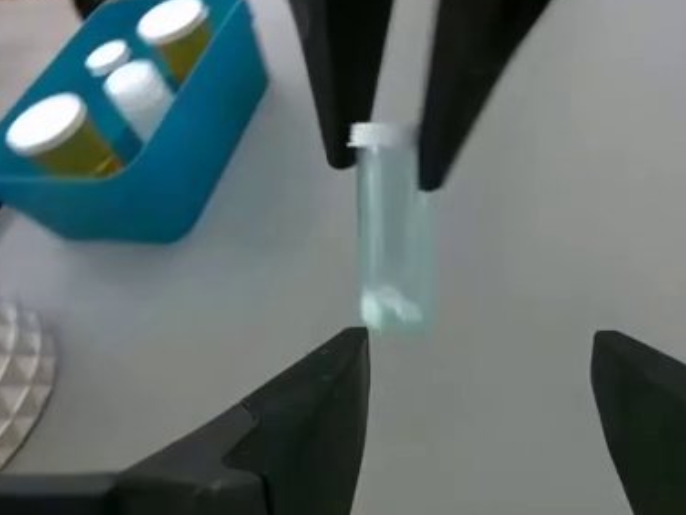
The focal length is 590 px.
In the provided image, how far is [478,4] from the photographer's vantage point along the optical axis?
134mm

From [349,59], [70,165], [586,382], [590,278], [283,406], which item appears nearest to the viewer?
[283,406]

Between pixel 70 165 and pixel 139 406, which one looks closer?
pixel 139 406

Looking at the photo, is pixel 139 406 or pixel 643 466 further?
pixel 139 406

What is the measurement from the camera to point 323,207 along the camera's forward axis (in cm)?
36.1

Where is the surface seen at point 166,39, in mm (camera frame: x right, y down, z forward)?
(-116, -146, 412)

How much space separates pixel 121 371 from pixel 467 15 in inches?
10.81

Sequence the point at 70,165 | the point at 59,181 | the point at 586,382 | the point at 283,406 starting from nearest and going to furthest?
1. the point at 283,406
2. the point at 586,382
3. the point at 59,181
4. the point at 70,165

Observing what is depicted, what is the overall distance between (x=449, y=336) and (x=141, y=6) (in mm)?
347

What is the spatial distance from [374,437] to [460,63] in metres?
0.179

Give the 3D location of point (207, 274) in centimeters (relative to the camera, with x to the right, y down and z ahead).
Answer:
(-7.7, 1.0, 35.8)

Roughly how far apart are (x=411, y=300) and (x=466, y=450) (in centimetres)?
10.1

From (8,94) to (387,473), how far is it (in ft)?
8.583

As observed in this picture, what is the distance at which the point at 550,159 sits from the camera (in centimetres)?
32.6

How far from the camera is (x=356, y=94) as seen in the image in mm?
173

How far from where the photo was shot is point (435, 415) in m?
0.262

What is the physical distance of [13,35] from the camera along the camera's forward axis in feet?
8.886

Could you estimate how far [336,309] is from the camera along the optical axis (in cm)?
31.4

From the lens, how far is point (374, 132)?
0.544 ft

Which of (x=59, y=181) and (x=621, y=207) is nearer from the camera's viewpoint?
(x=621, y=207)

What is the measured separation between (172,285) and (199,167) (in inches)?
3.00

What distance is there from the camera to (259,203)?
1.245ft

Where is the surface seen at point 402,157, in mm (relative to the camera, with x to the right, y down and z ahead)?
(17, -28, 166)
